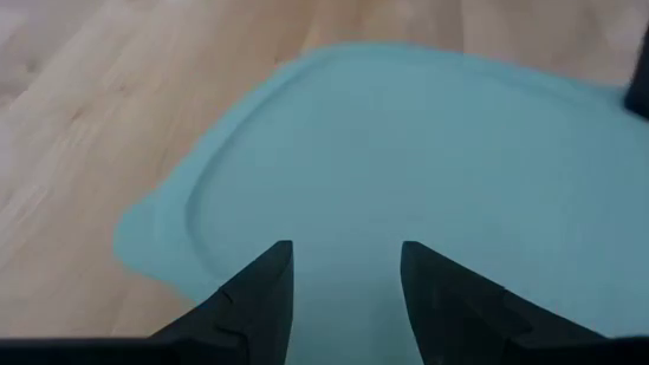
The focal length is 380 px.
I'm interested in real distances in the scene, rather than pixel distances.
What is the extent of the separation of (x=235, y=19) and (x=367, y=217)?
0.715ft

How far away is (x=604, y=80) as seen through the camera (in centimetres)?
32.6

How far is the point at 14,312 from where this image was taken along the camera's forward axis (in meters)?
0.178

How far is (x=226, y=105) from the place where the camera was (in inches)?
10.66

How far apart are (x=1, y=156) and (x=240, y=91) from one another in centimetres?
15.5

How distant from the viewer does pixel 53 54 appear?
286mm

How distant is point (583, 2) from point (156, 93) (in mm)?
421

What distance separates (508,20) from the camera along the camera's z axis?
36.7cm

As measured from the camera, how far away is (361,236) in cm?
21.7

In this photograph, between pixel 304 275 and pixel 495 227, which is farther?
pixel 495 227

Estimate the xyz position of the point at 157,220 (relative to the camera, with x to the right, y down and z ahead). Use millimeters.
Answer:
(-95, 21, 214)

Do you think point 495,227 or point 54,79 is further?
point 54,79

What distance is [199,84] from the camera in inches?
11.03

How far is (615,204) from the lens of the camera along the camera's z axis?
9.79 inches

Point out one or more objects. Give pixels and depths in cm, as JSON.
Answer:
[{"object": "smooth light-blue lid", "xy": [430, 180], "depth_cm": 24.6}]

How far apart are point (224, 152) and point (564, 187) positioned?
0.223m

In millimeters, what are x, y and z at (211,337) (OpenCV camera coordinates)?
(-17, 23, 56)

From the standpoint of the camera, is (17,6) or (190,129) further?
(17,6)
